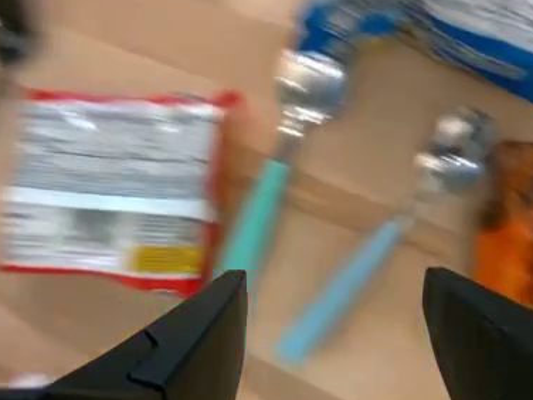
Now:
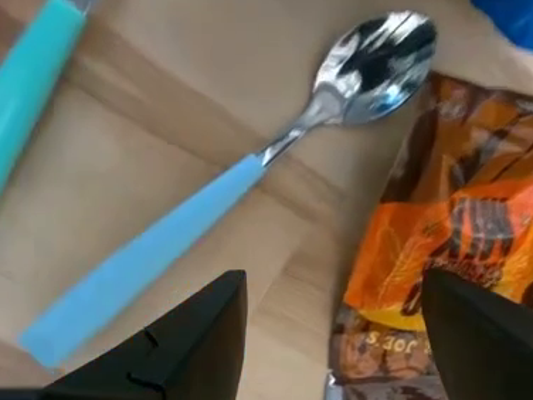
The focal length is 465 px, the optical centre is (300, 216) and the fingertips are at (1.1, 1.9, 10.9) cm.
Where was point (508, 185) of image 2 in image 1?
out of view
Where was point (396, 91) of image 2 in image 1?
[474, 161]
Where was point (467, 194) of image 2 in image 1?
out of view
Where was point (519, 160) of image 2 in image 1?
out of view
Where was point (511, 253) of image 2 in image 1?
out of view
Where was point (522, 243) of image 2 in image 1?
out of view
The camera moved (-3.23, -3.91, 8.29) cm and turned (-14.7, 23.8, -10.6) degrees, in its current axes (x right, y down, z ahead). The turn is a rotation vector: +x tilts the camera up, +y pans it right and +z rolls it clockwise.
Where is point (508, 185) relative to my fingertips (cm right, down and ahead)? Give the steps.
In image 1: out of view, so can't triangulate
Depth ≈ 15.0 cm
Right of the camera = (x − centre x) × depth / focal length = (508 − 300) × 15.0 / 465 = 6.7 cm
Down from the camera = (y − centre y) × depth / focal length = (185 − 216) × 15.0 / 465 = -1.0 cm
From the fingertips = (right, down, depth) − fingertips = (6.7, -1.0, 15.0) − (1.1, 1.9, 10.9) = (5.6, -2.9, 4.1) cm
Would the fingertips close on that exact spot? no
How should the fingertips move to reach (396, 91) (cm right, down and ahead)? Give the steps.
In image 1: (474, 161)
Lens distortion: small
With the camera's turn undone = (474, 161) rotated by (14.7, -23.8, 10.6) degrees = (295, 57)
Disparity in x = 295 − 396 = -101 px
Pixels from centre = 295 − 300 = -5 px
Depth = (focal length × move right − pixels from centre × move ahead) / disparity = (465 × (-3.23) − (-5) × 8.29) / (-101) = (-1501.95 − (-41.45)) / (-101) = -1460.5 / (-101) = 14.5 cm
Right of the camera = (x − centre x) × depth / focal length = (396 − 300) × 14.5 / 465 = 3.0 cm
Down from the camera = (y − centre y) × depth / focal length = (91 − 216) × 14.5 / 465 = -3.9 cm
From the fingertips = (right, down, depth) − fingertips = (3.0, -3.9, 14.5) − (1.1, 1.9, 10.9) = (1.9, -5.8, 3.6) cm
Would the fingertips close on that exact spot? no
